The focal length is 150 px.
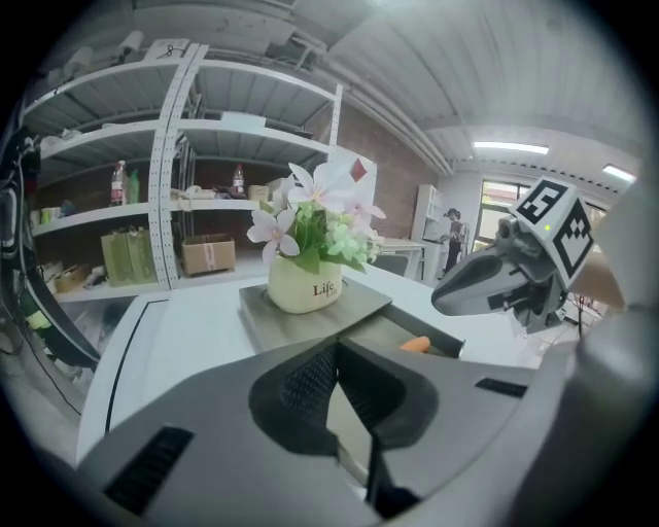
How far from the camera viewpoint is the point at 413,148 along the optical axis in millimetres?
2401

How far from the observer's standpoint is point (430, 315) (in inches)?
12.91

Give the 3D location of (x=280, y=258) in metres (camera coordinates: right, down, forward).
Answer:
(-0.071, -0.006, 0.212)

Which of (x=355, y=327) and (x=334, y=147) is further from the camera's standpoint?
(x=334, y=147)

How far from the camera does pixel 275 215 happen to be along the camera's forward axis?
0.17 meters

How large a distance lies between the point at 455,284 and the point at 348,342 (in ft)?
0.54

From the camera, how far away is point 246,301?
233mm

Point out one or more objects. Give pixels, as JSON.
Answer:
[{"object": "orange handle", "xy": [414, 346]}]

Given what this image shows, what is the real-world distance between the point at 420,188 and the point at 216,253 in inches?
139.75

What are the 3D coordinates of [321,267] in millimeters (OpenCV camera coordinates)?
(-13, 5, 218)

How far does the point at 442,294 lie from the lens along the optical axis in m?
0.16

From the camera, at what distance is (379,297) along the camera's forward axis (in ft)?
0.96

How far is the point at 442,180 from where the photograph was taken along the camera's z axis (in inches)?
131.52

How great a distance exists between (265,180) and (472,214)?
4.45 metres

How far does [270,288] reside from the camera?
229mm

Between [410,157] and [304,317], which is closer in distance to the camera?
[304,317]

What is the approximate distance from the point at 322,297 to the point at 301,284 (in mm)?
43

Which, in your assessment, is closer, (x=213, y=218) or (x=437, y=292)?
(x=437, y=292)
